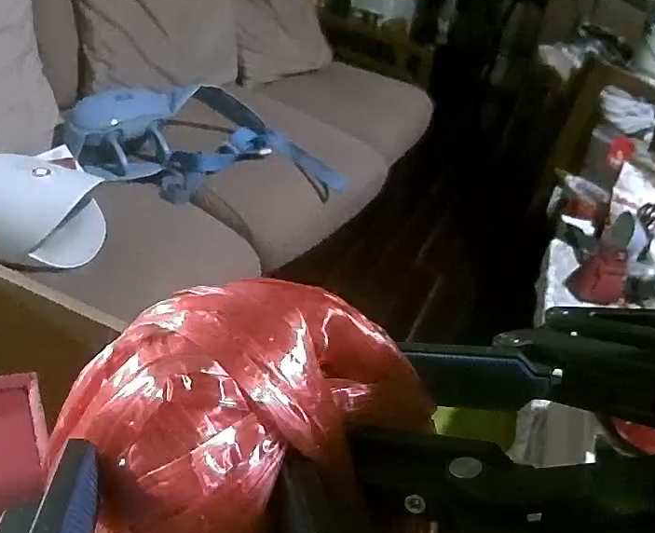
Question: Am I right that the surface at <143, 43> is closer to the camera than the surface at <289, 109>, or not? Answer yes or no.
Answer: Yes

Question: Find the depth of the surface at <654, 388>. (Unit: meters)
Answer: 0.139 meters

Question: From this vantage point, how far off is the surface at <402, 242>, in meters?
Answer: 1.808 meters

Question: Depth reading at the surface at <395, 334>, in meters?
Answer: 1.417 meters

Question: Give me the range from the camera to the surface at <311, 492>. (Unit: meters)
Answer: 0.097 meters

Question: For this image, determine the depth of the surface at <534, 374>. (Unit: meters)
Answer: 0.152 meters

